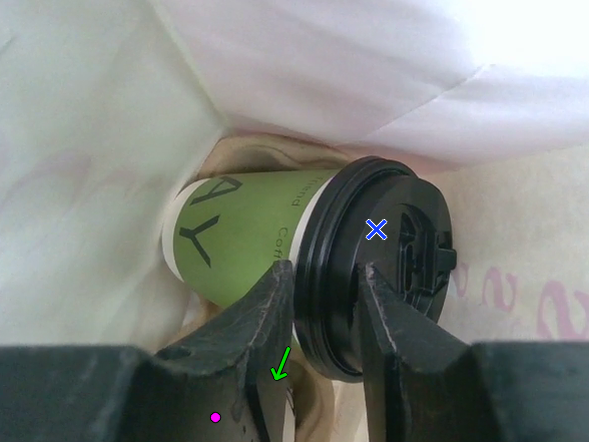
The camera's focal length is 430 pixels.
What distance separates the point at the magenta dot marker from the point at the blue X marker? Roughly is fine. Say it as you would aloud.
one hundred one millimetres

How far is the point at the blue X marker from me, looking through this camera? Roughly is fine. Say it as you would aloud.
one hundred forty-five millimetres

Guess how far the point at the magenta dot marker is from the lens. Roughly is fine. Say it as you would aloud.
fifty-three millimetres

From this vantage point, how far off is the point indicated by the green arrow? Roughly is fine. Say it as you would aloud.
one hundred four millimetres

